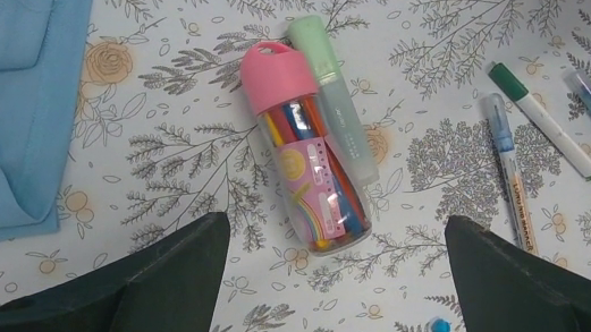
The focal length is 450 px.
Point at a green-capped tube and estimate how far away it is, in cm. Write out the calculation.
Pixel: (332, 99)
Endpoints: (301, 18), (367, 183)
Size in pixels = sqrt((367 - 301)^2 + (183 - 18)^2) = 178 px
True size: about 11.6 cm
Distance from the camera = focal length * true size / size in pixels = 450 * 11.6 / 178 = 29.3 cm
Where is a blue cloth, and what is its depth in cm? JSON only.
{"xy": [38, 42], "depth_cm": 26.2}
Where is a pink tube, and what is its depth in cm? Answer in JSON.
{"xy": [304, 161], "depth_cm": 26.3}
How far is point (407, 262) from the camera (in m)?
0.321
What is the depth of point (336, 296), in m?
0.308
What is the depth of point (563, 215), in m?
0.351
